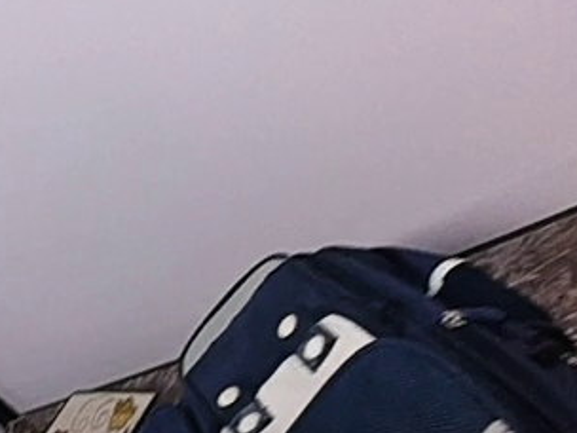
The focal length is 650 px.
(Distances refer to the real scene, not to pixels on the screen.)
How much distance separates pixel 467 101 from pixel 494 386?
1.228ft

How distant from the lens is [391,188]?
2.130ft

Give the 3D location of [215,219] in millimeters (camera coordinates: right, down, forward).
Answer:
(-80, 3, 711)

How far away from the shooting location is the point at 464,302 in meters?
0.400

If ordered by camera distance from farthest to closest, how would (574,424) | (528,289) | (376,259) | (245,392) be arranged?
(528,289) > (376,259) > (245,392) > (574,424)

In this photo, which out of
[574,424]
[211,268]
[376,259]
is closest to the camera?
[574,424]

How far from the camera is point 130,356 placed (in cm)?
86.8

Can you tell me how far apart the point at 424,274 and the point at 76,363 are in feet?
2.119

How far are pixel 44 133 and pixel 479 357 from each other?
55.7cm

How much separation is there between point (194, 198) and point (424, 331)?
1.377ft

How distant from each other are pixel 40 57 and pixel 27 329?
43.6cm

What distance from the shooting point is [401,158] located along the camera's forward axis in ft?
2.061

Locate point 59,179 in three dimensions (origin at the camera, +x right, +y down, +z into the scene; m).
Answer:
(-0.262, -0.046, 0.717)

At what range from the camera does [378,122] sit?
61.1 cm

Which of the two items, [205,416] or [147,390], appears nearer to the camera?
[205,416]

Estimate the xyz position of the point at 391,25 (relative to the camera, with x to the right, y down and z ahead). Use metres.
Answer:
(0.094, -0.169, 0.558)

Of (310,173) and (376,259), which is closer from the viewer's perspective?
(376,259)

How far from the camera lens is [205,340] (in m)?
0.476

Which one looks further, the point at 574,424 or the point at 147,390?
the point at 147,390

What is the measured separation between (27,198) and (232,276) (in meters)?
0.266

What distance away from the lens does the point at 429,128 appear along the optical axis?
60.4cm

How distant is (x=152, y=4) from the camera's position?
0.583m

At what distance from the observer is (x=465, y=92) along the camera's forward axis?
578mm
